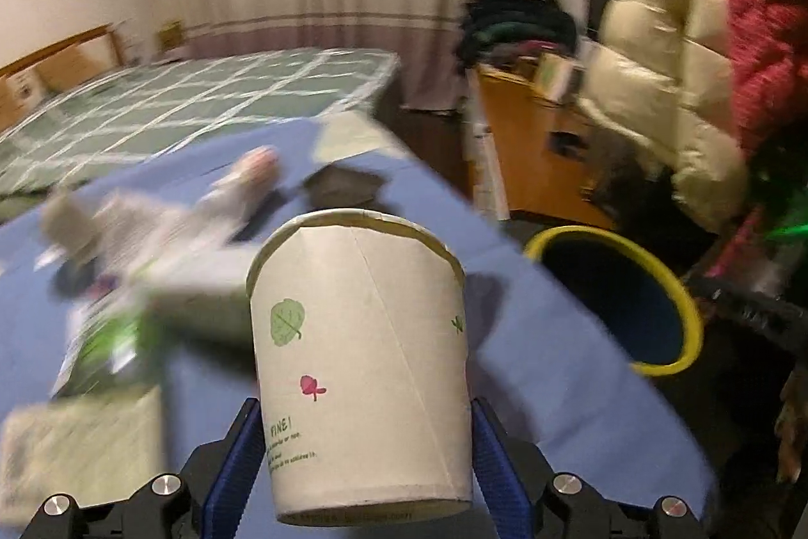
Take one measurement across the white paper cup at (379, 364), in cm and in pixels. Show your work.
Actual size ≈ 6.1 cm
Edge pixels: (257, 374), (467, 358)
Apparent size = √((467 − 257)² + (374 − 358)²) = 211 px
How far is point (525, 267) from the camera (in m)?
0.313
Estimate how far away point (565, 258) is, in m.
0.455
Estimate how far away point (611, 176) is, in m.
0.660
